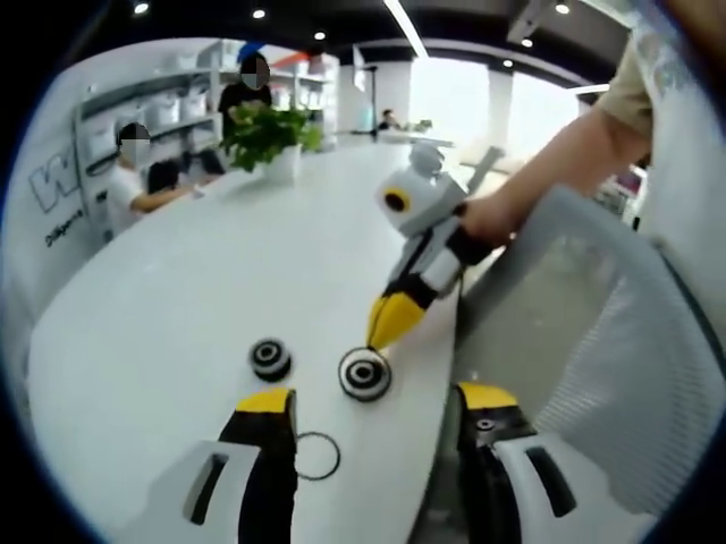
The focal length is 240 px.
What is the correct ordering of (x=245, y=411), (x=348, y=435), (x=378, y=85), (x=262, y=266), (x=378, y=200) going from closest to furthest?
(x=245, y=411), (x=348, y=435), (x=378, y=200), (x=262, y=266), (x=378, y=85)

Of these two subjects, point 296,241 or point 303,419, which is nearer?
point 303,419

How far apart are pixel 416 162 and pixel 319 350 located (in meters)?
0.21

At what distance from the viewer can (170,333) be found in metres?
0.24

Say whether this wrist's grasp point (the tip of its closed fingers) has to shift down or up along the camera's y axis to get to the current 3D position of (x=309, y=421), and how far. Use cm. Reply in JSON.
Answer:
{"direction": "down", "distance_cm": 6.4}

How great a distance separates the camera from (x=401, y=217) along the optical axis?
0.760 ft

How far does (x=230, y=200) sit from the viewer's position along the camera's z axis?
0.67 metres

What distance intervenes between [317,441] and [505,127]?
17.868 ft

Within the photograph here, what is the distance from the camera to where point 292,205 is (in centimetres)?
57.3

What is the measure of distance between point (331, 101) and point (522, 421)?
4.80m

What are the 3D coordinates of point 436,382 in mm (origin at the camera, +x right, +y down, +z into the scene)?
(61, 99, 207)

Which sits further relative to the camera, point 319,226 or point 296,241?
point 319,226

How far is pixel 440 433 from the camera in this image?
0.17 meters

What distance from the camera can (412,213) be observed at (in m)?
0.22

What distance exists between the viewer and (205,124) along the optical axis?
5.377ft

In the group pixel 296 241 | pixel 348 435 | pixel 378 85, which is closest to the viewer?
pixel 348 435

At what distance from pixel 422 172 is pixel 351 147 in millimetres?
1505

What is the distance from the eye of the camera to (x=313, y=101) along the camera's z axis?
307.6 cm

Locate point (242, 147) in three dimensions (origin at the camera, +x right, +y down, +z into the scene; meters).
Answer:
(-0.433, -0.438, 0.640)

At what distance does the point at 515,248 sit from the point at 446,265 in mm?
110

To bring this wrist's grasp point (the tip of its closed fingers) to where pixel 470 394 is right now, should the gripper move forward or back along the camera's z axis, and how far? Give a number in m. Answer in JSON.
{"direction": "back", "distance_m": 0.027}

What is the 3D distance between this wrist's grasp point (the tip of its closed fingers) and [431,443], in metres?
0.10

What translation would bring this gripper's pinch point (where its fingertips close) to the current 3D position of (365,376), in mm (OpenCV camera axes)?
(-8, 26, 79)

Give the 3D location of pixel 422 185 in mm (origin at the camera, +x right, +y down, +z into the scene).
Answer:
(46, -83, 201)

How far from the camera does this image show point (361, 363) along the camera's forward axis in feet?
0.67

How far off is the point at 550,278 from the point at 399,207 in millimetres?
169
